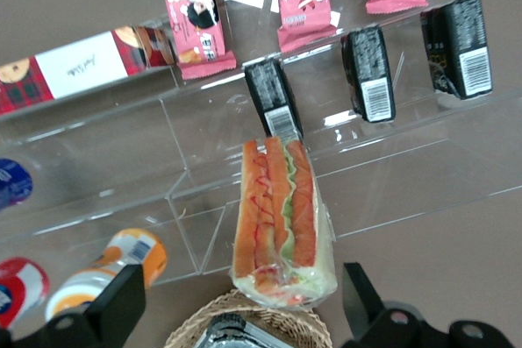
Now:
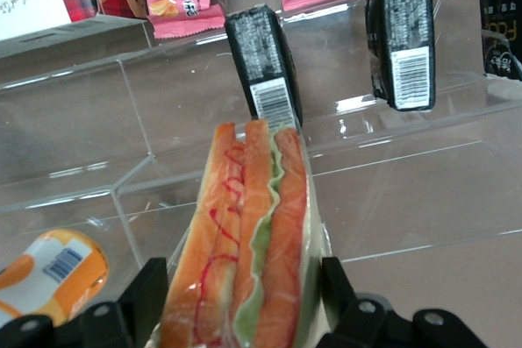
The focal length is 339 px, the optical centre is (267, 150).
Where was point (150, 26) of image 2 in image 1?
[178, 70]
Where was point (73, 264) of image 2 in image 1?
[145, 251]
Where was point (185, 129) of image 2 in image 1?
[206, 148]
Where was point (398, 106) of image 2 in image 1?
[370, 119]
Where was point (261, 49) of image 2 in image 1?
[270, 87]
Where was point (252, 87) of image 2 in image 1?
[266, 114]
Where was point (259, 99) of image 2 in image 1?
[271, 122]
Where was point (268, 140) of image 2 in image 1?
[282, 150]
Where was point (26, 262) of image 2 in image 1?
[115, 250]
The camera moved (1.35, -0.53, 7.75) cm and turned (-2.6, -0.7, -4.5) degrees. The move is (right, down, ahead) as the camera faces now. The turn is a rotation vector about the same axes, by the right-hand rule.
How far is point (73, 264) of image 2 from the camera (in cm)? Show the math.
Match in image 1: (145, 251)
Lens distortion: small
Corrected for the turn = (145, 251) rotated by (2.6, 0.7, 4.5) degrees = (144, 225)
Disparity in x = 144 - 73 = 71 px
Pixels from centre = 144 - 267 = -123 px
Depth = (focal length × move right - pixels from centre × move ahead) / disparity = (339 × 1.35 - (-123) × 7.75) / 71 = (457.65 - (-953.25)) / 71 = 1410.9 / 71 = 19.9 cm
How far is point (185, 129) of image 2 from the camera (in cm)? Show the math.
Match in image 1: (206, 148)
Lens distortion: small
Corrected for the turn = (206, 148) rotated by (2.6, 0.7, 4.5) degrees = (211, 128)
Disparity in x = 211 - 185 = 26 px
Pixels from centre = 211 - 267 = -56 px
Depth = (focal length × move right - pixels from centre × move ahead) / disparity = (339 × 1.35 - (-56) × 7.75) / 26 = (457.65 - (-434)) / 26 = 891.65 / 26 = 34.3 cm
